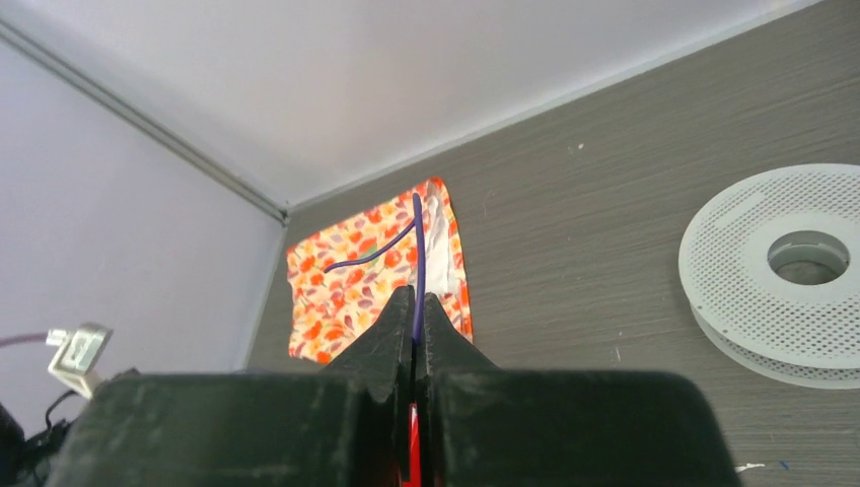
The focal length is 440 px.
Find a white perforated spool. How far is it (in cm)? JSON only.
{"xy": [780, 324], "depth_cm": 37.2}
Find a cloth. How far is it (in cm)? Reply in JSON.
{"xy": [342, 296], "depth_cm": 78.9}
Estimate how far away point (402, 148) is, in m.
0.92
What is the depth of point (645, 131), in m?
0.62
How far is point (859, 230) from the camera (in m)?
0.37
